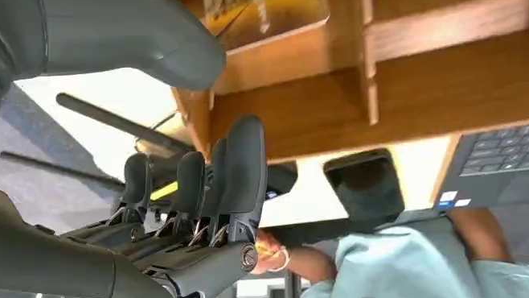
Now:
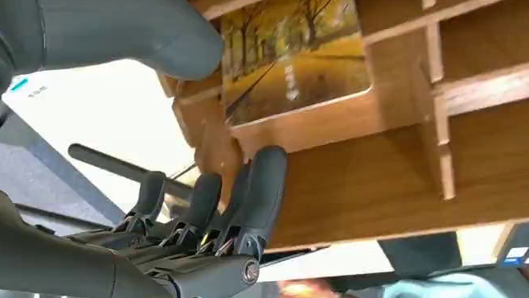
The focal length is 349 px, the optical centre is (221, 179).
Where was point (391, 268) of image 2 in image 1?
[346, 214]
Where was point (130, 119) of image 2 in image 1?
[107, 75]
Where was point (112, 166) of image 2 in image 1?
[95, 114]
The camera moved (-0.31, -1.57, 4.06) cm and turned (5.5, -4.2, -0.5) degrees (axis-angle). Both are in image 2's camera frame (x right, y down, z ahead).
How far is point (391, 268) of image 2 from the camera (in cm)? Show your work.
Same point in image 1: (346, 214)
Lens distortion: small
Without the rotation = (346, 214) rotated by (-5.5, 4.2, 0.5) degrees = (377, 251)
Shift in y = 251 - 268 = -17 px
Pixels from centre = 251 - 179 = 72 px
Depth = (focal length · move down - pixels from centre · move ahead) / shift = (349 · (-1.57) - 72 · 4.06) / (-17) = (-547.93 - 292.32) / (-17) = -840.25 / (-17) = 49.4 cm
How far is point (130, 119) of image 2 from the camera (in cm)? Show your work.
Same point in image 1: (107, 75)
Lens distortion: small
Without the rotation = (107, 75) rotated by (-5.5, 4.2, 0.5) degrees = (138, 111)
Shift in x = 138 - 130 = 8 px, too small to triangulate
Depth ≈ 31.1 cm
